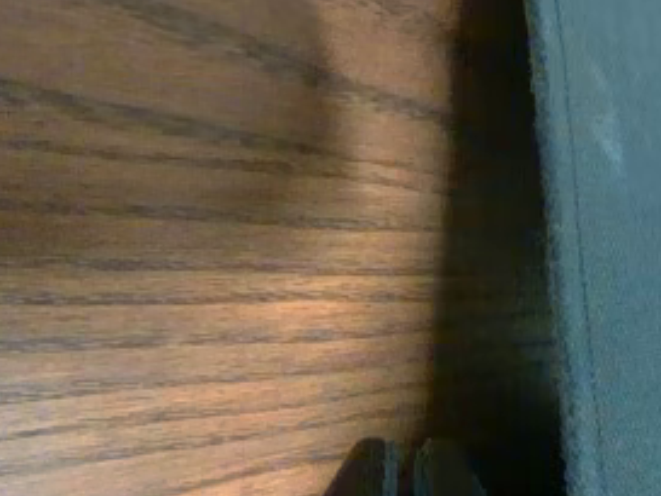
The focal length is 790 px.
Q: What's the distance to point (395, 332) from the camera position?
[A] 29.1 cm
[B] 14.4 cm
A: B
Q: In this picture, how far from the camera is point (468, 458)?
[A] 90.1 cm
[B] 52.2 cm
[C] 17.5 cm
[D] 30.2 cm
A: C
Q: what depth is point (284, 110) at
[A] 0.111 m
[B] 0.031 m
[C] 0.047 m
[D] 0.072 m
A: A
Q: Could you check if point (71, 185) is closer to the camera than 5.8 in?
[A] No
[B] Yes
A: B
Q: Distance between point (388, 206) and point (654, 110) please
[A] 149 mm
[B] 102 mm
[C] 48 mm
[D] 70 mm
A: C
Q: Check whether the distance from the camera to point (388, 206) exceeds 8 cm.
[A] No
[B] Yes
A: B
